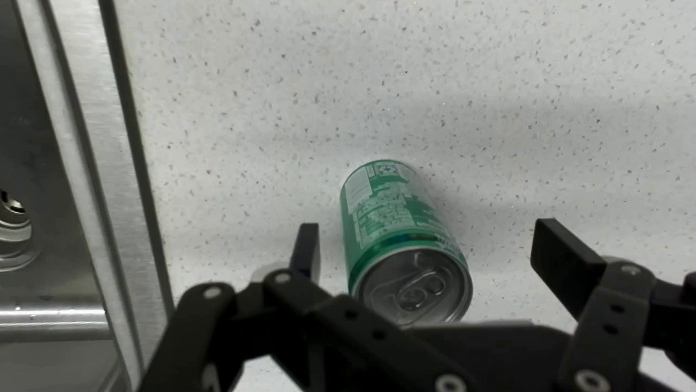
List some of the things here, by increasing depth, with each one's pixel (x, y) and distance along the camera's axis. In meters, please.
1. green soda can: [403, 263], 0.171 m
2. stainless steel sink: [86, 302], 0.426 m

